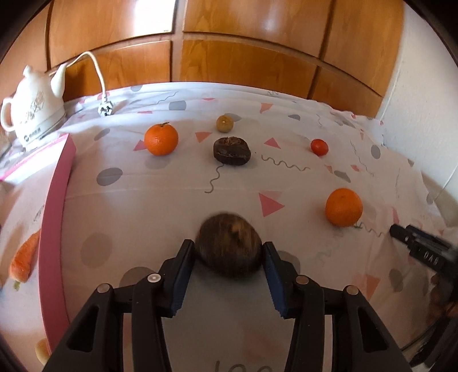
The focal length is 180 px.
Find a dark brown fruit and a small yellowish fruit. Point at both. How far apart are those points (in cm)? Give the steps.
Dark brown fruit: at (229, 247), depth: about 9.9 cm
Small yellowish fruit: at (225, 123), depth: about 23.5 cm
Difference in the image plane: about 13.5 cm
Depth difference = 23.5 - 9.9 = 13.6 cm
Straight-line distance = sqrt(difference in the image plane^2 + depth difference^2) = sqrt(13.5^2 + 13.6^2) = 19.2 cm
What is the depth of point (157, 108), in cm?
25.4
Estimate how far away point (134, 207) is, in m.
0.136
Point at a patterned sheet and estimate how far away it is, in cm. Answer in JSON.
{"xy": [160, 206], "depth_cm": 14.3}
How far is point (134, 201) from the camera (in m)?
0.141
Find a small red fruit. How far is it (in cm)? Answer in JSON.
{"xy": [319, 147], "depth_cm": 24.1}
